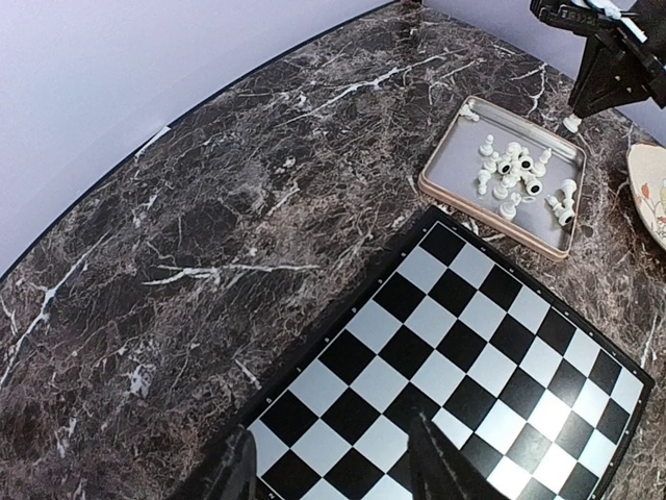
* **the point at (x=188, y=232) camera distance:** 33.7cm
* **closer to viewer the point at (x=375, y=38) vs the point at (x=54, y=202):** the point at (x=54, y=202)
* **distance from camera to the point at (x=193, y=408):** 25.9cm
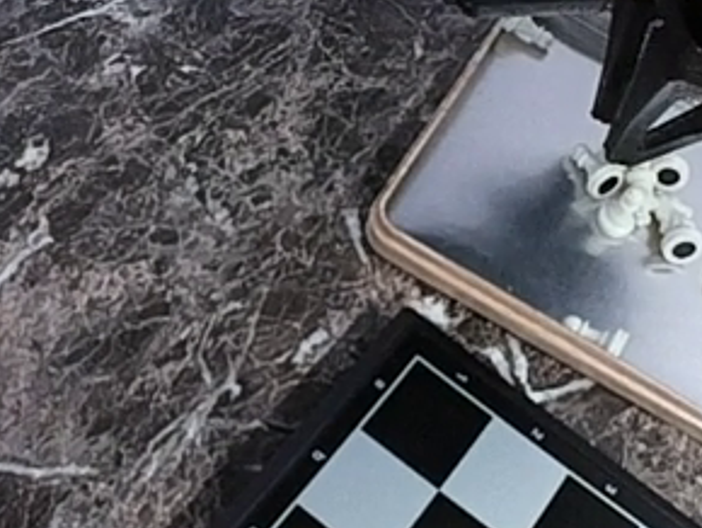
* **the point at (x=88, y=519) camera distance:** 25.1cm
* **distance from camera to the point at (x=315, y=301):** 29.7cm
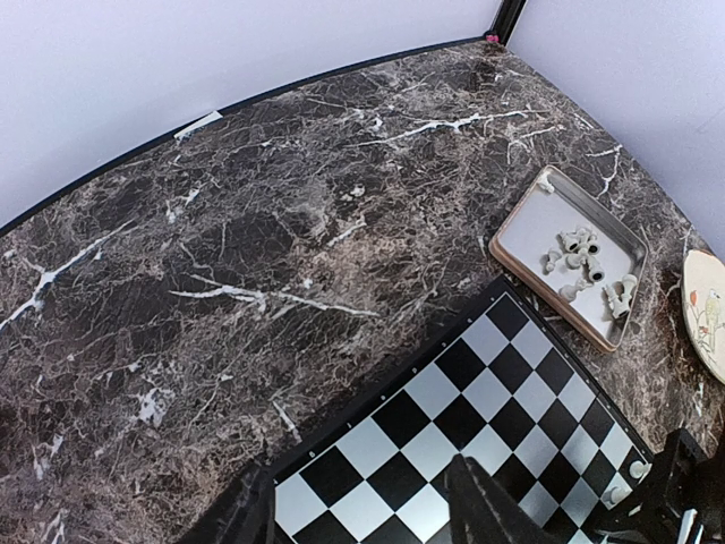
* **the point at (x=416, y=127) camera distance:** 42.5cm
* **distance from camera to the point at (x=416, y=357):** 28.1cm
